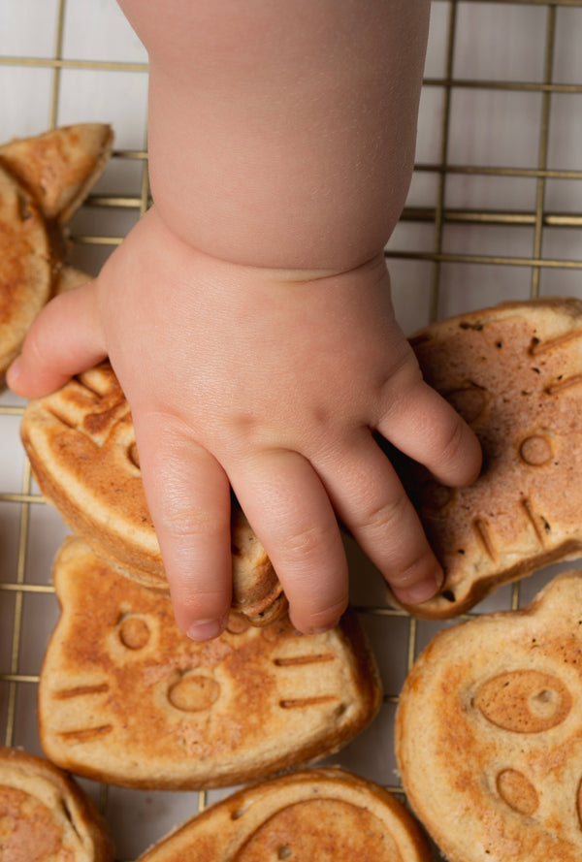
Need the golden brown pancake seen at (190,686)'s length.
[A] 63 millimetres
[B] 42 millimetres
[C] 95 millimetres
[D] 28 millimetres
[A]

